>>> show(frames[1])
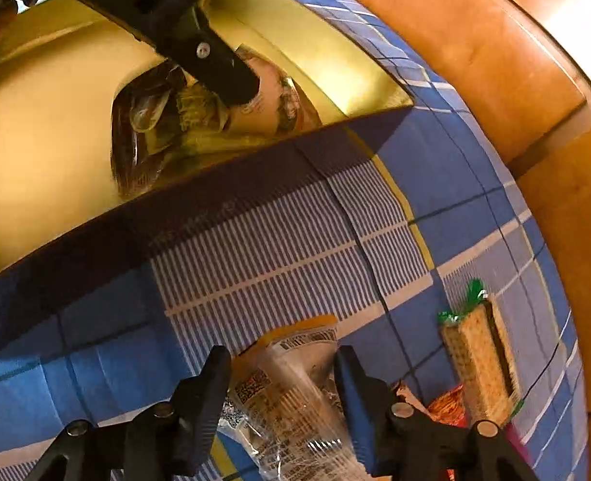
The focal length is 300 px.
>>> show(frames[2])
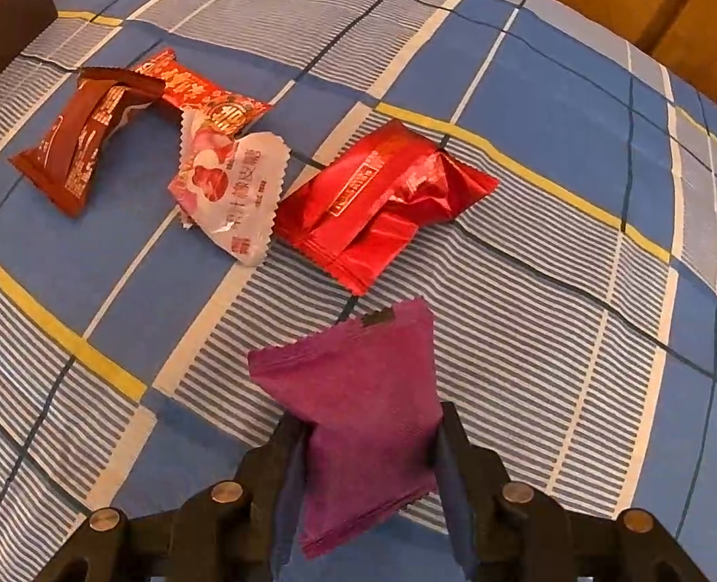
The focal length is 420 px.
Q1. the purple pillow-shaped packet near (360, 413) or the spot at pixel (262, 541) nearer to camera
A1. Looking at the purple pillow-shaped packet near (360, 413) and the spot at pixel (262, 541), the camera sits closer to the spot at pixel (262, 541).

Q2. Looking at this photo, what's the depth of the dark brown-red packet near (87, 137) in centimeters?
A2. In camera coordinates, the dark brown-red packet near (87, 137) has a depth of 13.6 centimetres.

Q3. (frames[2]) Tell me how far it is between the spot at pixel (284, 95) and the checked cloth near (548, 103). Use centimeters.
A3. Measured point to point, the spot at pixel (284, 95) and the checked cloth near (548, 103) are 14.1 centimetres apart.

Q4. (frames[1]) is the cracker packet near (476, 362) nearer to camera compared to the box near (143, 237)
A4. No.

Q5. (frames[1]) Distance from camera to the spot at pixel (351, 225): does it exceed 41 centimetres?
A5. No.

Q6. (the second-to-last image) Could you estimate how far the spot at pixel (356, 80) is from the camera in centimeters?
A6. Along the camera's viewing axis, the spot at pixel (356, 80) is 17.7 centimetres out.

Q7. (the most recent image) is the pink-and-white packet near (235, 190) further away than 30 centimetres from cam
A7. No.

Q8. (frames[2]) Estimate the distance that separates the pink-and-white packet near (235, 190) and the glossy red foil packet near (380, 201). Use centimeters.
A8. The direct distance between the pink-and-white packet near (235, 190) and the glossy red foil packet near (380, 201) works out to 4.9 centimetres.

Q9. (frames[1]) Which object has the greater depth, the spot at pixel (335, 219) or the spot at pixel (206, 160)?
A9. In terms of distance to the camera, between the spot at pixel (335, 219) and the spot at pixel (206, 160) the larger belongs to the spot at pixel (335, 219).

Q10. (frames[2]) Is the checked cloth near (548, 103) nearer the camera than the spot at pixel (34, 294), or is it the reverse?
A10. The checked cloth near (548, 103) and the spot at pixel (34, 294) differ in depth, and the closer of them is the spot at pixel (34, 294).

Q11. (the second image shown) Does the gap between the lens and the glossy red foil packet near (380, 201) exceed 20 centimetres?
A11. No.

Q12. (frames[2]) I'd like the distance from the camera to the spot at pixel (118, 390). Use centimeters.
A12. The range from the camera to the spot at pixel (118, 390) is 12.2 centimetres.

